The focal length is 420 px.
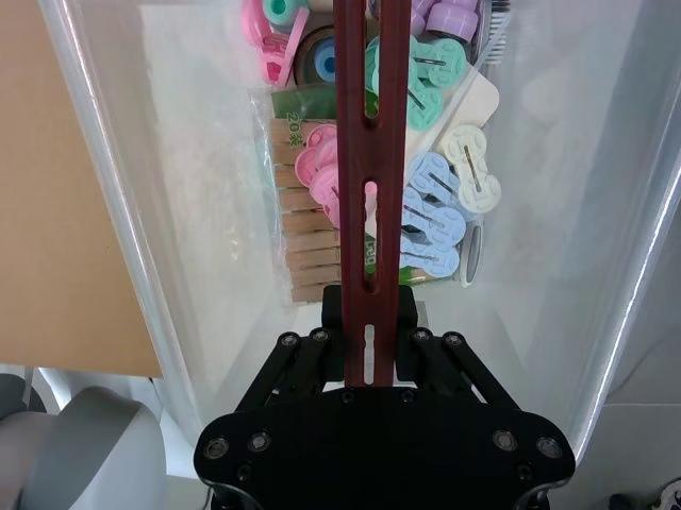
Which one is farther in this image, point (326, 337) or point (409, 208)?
point (409, 208)

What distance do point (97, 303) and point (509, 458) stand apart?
1.450ft

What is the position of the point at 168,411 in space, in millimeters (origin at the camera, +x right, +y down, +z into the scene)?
(-303, 279, 741)

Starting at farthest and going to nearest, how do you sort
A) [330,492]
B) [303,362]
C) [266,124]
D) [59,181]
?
[59,181] > [266,124] > [303,362] > [330,492]

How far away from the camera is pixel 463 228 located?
0.273 meters

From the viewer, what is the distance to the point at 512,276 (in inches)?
13.23

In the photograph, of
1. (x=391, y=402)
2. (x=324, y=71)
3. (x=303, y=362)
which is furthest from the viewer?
(x=324, y=71)

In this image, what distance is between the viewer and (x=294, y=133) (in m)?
0.269

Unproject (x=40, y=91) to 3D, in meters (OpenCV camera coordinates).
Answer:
(-0.237, -0.131, 0.330)

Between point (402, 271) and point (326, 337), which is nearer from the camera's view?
point (326, 337)

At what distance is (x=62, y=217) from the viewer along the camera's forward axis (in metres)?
0.386

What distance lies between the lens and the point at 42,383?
657 mm

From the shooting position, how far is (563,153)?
0.931 ft

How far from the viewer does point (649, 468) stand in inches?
47.31

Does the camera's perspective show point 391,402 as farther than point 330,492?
Yes

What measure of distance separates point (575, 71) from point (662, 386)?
1110mm

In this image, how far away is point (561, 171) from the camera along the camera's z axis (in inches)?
11.44

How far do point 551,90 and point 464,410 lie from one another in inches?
9.10

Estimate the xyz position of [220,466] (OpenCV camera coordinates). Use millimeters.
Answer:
(-29, 52, 103)

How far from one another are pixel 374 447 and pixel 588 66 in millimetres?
265

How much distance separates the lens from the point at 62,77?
1.056 ft

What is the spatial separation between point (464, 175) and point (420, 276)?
0.288 ft

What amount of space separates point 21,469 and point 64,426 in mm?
61
